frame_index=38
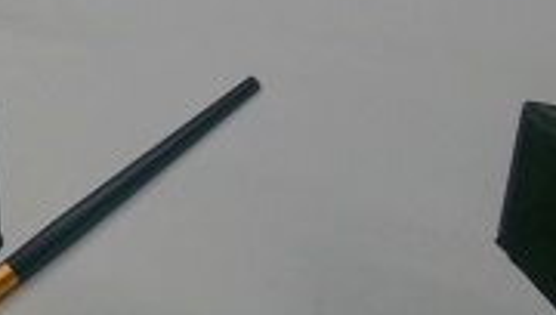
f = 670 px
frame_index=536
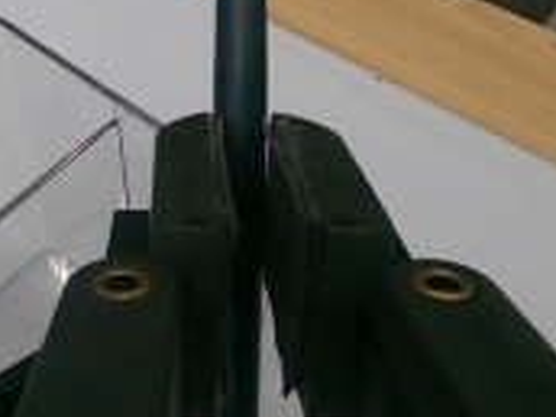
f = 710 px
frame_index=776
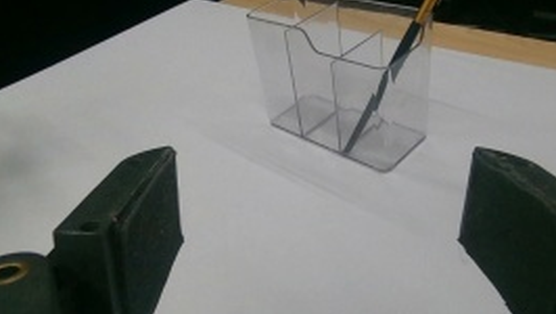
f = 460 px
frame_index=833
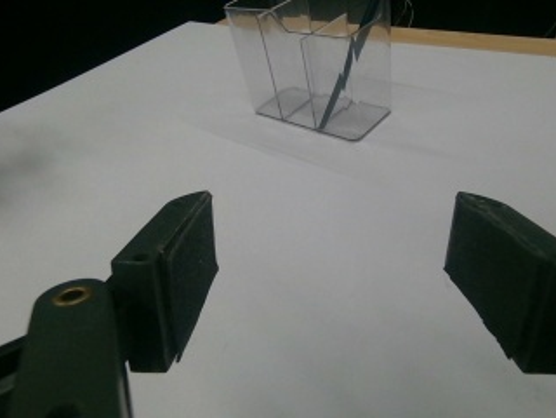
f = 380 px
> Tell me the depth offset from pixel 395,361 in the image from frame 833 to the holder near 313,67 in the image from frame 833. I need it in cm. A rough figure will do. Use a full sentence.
The distance from the camera to the holder near 313,67 in the image from frame 833 exceeds that to pixel 395,361 in the image from frame 833 by 11 cm.
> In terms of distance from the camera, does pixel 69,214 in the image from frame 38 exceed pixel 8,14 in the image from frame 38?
No.
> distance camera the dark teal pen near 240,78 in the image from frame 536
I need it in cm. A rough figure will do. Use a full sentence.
In camera coordinates, the dark teal pen near 240,78 in the image from frame 536 has a depth of 9 cm.
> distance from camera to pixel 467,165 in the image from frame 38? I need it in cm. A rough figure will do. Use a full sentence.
In camera coordinates, pixel 467,165 in the image from frame 38 has a depth of 22 cm.
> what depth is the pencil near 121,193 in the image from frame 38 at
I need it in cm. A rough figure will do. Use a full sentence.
Seen from the camera, the pencil near 121,193 in the image from frame 38 lies at a depth of 21 cm.
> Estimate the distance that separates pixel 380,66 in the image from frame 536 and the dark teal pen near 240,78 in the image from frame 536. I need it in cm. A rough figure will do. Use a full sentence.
In the real scene, pixel 380,66 in the image from frame 536 and the dark teal pen near 240,78 in the image from frame 536 are separated by 25 cm, point to point.
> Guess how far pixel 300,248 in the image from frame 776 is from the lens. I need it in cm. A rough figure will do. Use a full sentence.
The z-distance from the camera to pixel 300,248 in the image from frame 776 is 30 cm.
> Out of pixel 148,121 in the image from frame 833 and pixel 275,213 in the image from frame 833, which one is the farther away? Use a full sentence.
Between pixel 148,121 in the image from frame 833 and pixel 275,213 in the image from frame 833, the greater distance from the camera belongs to pixel 148,121 in the image from frame 833.
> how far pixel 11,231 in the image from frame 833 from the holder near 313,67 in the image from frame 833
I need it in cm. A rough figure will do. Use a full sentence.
Measured in 3D, the distance from pixel 11,231 in the image from frame 833 to the holder near 313,67 in the image from frame 833 is 28 cm.
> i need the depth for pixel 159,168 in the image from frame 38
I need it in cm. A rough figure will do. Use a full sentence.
From the lens, pixel 159,168 in the image from frame 38 is about 22 cm away.
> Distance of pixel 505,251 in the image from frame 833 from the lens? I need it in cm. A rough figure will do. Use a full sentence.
Relative to the camera, pixel 505,251 in the image from frame 833 sits at a depth of 8 cm.
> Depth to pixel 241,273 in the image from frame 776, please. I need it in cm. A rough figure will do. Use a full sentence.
The distance from the camera to pixel 241,273 in the image from frame 776 comes out to 29 cm.
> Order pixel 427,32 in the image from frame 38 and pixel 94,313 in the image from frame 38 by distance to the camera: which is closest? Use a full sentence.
Comparing pixel 427,32 in the image from frame 38 with pixel 94,313 in the image from frame 38, the nearer to the camera is pixel 94,313 in the image from frame 38.
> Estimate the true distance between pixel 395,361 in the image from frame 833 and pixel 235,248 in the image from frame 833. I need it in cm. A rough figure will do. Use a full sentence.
Going straight from pixel 395,361 in the image from frame 833 to pixel 235,248 in the image from frame 833 covers 12 cm.
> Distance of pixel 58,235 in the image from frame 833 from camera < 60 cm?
Yes.
